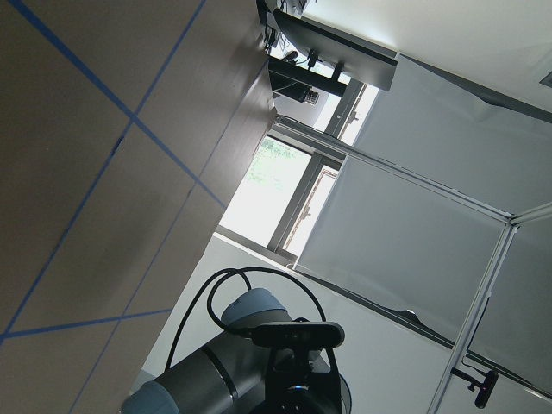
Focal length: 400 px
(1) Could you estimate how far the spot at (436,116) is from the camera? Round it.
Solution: 2.7 m
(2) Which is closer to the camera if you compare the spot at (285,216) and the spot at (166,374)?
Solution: the spot at (166,374)
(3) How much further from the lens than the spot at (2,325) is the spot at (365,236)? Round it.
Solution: 2.0 m
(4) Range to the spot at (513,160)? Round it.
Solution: 2.6 m
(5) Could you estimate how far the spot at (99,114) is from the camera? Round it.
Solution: 0.6 m
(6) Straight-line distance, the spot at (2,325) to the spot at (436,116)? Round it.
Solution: 2.7 m
